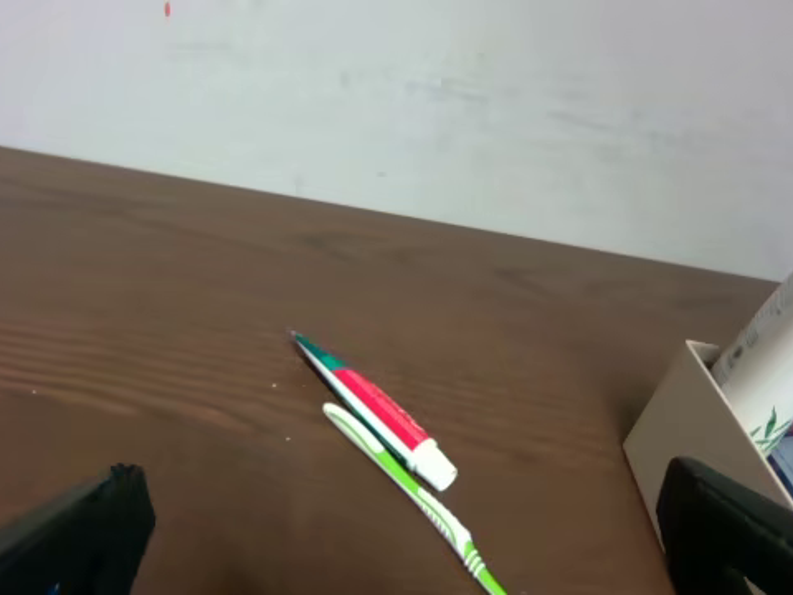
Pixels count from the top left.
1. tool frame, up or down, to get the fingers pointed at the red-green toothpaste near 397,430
down
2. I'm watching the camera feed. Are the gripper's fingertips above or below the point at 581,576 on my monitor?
above
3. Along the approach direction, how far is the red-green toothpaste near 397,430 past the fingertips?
17.6cm
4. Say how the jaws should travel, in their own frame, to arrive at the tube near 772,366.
right: 19.0cm, down: 7.5cm, forward: 15.4cm
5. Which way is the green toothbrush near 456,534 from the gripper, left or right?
right
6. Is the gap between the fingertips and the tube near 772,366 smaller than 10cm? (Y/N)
N
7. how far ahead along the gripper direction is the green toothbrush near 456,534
12.2cm
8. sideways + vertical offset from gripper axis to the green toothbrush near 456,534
right: 3.3cm, down: 15.6cm
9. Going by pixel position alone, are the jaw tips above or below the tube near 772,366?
below
